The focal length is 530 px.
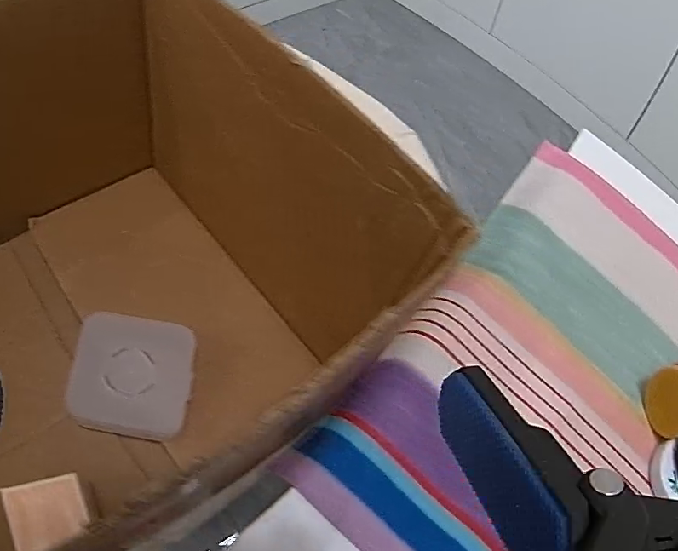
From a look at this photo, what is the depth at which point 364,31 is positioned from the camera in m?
1.348

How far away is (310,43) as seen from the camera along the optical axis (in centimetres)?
127.9

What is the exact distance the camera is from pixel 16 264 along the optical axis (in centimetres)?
36.5

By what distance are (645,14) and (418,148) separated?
991mm

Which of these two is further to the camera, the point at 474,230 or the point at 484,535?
the point at 484,535

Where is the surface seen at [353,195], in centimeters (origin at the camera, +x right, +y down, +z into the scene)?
(0.7, -3.9, 25.9)

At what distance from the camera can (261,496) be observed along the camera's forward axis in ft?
1.040

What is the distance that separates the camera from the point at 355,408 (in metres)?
0.340

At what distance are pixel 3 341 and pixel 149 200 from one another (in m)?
0.174

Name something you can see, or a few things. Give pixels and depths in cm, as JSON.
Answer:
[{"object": "translucent square lid", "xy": [131, 374], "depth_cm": 31.9}, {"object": "striped mat", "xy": [581, 309], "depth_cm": 40.8}]

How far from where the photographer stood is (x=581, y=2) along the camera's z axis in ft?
3.434

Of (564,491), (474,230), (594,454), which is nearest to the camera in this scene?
(564,491)

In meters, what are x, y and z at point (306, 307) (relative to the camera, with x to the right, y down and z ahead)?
(-0.022, 0.022, 0.364)

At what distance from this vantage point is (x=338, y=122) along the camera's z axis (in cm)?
23.7

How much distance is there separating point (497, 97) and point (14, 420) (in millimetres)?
1302

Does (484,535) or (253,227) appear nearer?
(484,535)

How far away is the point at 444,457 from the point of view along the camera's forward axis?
0.328 meters

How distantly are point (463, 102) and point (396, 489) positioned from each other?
3.703 ft
